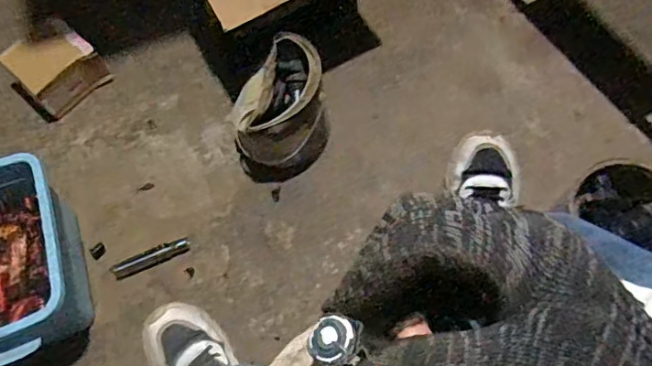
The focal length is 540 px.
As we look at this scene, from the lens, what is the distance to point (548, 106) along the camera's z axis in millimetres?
898

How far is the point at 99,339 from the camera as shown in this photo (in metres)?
0.798

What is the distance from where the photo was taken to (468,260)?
0.614ft

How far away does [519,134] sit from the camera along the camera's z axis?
88.2cm

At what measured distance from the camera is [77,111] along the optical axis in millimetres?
935

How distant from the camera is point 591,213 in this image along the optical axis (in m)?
0.762

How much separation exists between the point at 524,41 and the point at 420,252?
0.852 meters

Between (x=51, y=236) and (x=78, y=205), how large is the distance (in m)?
0.176

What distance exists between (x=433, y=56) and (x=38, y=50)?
69.1 cm

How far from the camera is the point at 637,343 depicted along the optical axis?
0.190 m

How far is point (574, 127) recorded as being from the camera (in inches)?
34.66

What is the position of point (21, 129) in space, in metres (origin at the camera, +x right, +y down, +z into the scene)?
(-0.549, -0.097, 0.933)

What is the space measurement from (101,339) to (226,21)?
51.7 cm

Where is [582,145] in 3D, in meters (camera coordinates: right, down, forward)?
(0.394, -0.056, 0.863)

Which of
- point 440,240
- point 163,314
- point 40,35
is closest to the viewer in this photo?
point 440,240

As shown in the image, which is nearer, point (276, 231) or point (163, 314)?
point (163, 314)

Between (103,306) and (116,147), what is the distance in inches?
11.02

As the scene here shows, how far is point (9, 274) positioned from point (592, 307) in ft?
2.528

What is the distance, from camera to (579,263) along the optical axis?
0.188m

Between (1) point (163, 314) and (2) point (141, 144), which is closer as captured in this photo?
(1) point (163, 314)

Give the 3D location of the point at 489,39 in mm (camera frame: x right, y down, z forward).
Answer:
(275, -242, 943)

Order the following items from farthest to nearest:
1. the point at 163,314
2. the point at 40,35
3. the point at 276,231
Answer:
the point at 40,35, the point at 276,231, the point at 163,314
